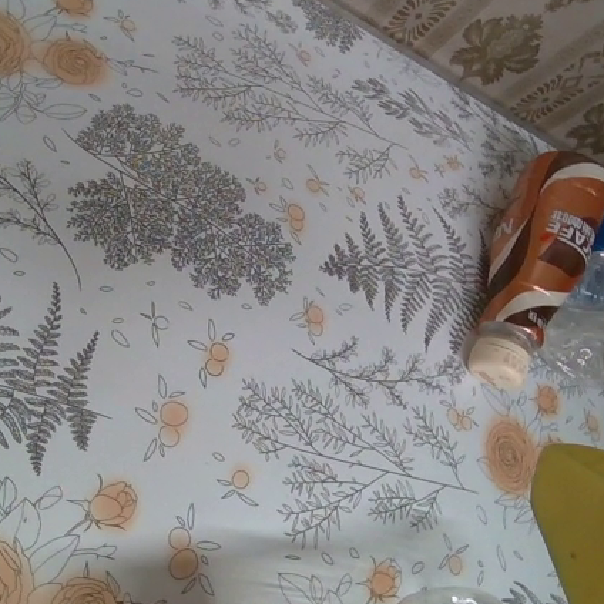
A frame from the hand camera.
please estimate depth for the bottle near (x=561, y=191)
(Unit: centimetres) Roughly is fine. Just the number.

35

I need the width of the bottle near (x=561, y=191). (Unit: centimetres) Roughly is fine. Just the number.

5

